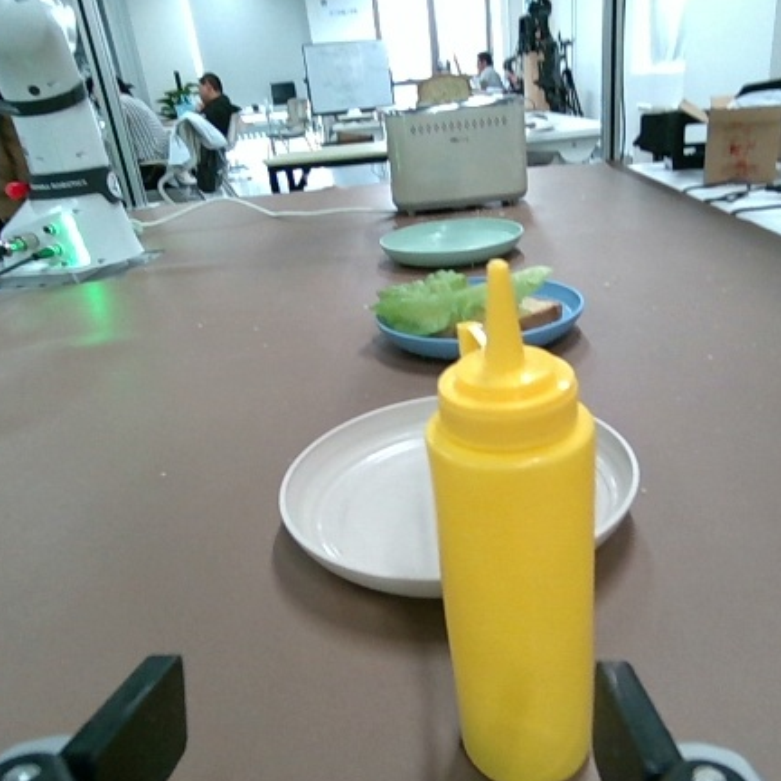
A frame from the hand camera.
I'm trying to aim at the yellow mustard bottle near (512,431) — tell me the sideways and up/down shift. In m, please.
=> 0.029 m to the right and 0.055 m up
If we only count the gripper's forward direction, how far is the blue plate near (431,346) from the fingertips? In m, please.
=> ~0.440 m
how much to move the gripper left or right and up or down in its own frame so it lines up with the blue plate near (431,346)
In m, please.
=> 0.006 m to the right and 0.072 m up
